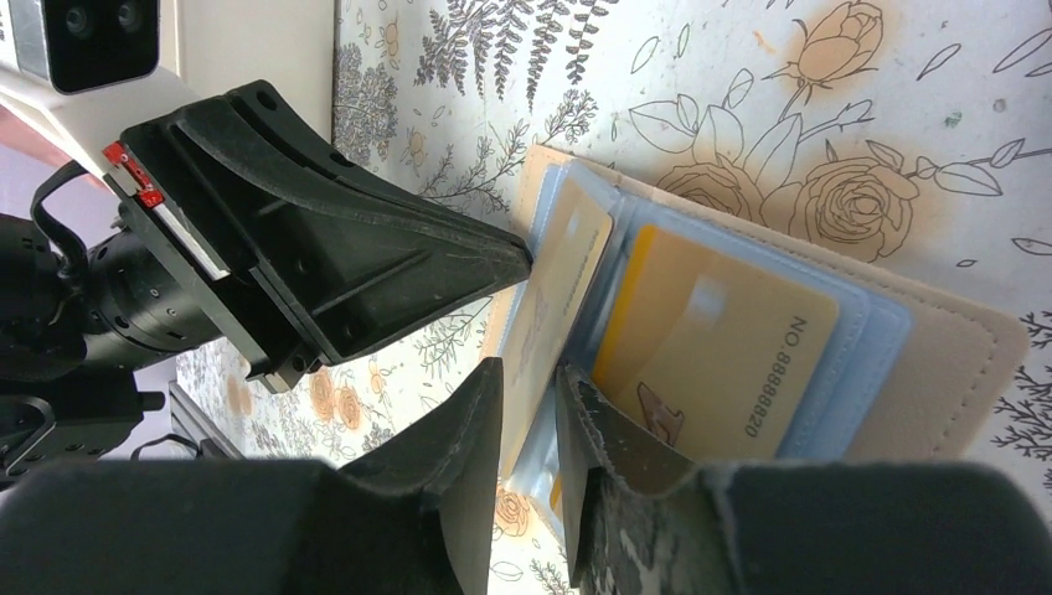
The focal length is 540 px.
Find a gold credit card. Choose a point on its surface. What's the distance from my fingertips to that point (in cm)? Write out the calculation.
Where the fingertips would meet: pixel (528, 369), depth ≈ 14.9 cm
Gold credit card: pixel (721, 327), depth ≈ 10.9 cm
Ahead = object depth - fingertip depth = 10.9 - 14.9 = -4.0 cm
Right of the fingertips ≈ 3.9 cm
Down from the fingertips ≈ -1.3 cm
Total distance = √(ahead² + right² + down²) = √((-4.0)² + 3.9² + (-1.3)²) = 5.7 cm
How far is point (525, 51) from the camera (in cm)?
20.0
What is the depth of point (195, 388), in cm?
62.9
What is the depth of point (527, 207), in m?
0.204
